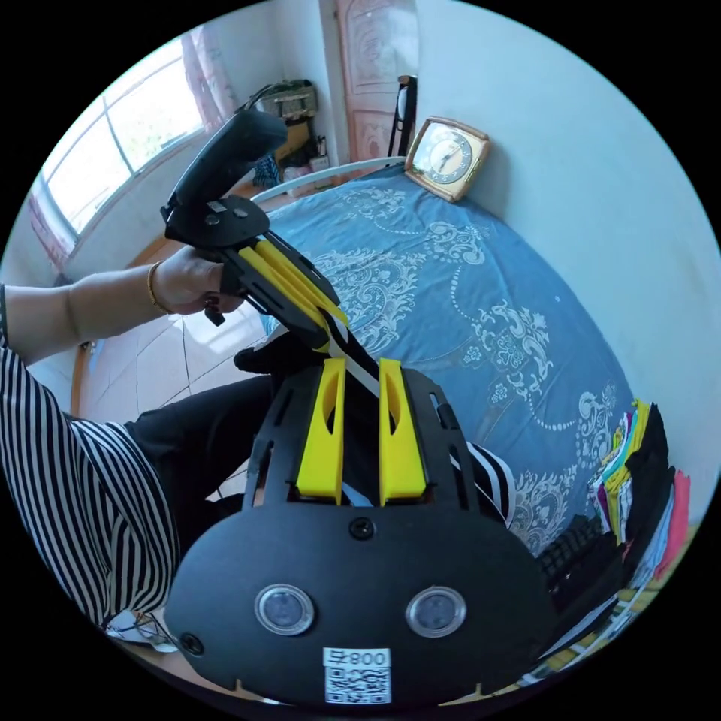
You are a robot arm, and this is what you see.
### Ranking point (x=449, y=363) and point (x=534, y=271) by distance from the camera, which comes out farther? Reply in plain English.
For point (x=449, y=363) versus point (x=534, y=271), the deeper object is point (x=534, y=271).

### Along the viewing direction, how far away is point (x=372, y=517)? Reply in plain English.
Point (x=372, y=517) appears at a camera distance of 5 cm.

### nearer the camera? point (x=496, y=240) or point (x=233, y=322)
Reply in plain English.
Of point (x=496, y=240) and point (x=233, y=322), the one in front from the camera's view is point (x=496, y=240).

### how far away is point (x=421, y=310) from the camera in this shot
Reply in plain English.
Measured from the camera, point (x=421, y=310) is 46 cm away.

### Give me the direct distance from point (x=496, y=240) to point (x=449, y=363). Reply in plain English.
Measured point to point, point (x=496, y=240) and point (x=449, y=363) are 48 cm apart.

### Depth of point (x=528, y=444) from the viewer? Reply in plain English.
Point (x=528, y=444) sits 36 cm from the camera.

